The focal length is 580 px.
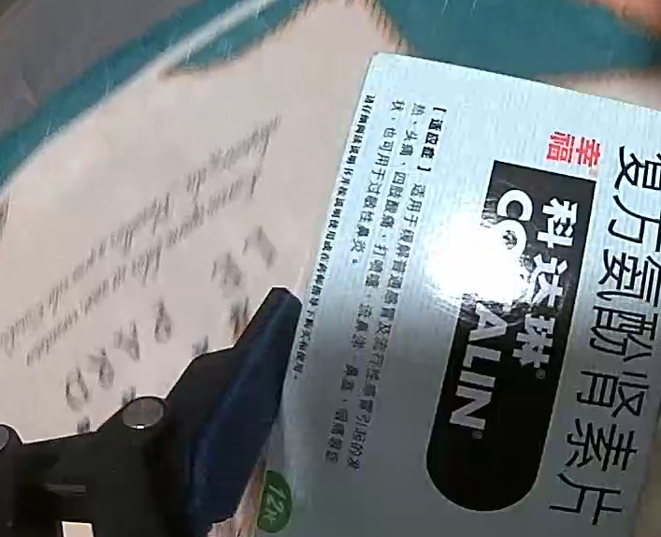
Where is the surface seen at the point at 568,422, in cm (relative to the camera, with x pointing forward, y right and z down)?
(9.4, 4.0, 2.9)

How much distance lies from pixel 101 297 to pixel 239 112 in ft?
0.322

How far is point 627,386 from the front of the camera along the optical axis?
0.092 metres

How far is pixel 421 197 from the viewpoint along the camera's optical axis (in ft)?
0.351

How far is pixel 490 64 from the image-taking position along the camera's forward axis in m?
0.215

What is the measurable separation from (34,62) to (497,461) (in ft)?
2.546

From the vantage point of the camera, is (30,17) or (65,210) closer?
(65,210)

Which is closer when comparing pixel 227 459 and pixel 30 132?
pixel 227 459

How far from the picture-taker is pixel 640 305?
0.306ft

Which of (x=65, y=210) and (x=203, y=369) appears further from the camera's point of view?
(x=65, y=210)

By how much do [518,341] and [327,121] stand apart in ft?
0.499

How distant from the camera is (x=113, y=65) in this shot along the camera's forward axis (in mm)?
263

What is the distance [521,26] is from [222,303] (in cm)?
16.5

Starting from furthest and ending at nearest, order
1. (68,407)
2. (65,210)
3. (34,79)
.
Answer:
(34,79) → (65,210) → (68,407)

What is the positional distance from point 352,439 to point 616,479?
48 millimetres

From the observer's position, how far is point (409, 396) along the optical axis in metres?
0.102

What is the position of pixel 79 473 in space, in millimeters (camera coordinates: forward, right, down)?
(79, -40, 32)

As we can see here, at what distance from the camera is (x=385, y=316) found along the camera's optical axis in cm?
10.6

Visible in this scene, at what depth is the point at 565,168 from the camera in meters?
0.100

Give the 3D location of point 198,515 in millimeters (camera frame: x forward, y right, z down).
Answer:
(77, -21, 36)

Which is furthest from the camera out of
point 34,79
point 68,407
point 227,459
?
point 34,79

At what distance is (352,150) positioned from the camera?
0.112m

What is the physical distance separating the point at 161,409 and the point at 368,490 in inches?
1.57
